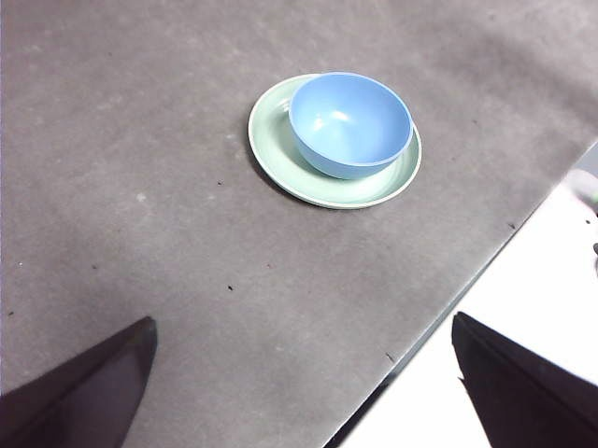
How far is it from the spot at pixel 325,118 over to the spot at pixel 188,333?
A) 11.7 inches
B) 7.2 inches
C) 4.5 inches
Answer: A
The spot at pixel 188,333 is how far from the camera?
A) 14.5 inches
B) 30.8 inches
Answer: A
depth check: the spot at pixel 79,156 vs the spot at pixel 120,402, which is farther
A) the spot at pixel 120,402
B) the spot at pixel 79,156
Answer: B
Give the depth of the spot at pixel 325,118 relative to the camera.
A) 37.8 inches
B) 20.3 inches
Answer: B
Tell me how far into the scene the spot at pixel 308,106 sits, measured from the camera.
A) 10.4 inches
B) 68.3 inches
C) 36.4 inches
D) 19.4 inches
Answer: D
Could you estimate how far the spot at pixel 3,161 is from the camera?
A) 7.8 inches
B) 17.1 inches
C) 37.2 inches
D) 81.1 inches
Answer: B
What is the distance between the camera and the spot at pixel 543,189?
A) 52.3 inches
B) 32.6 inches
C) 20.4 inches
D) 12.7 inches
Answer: C
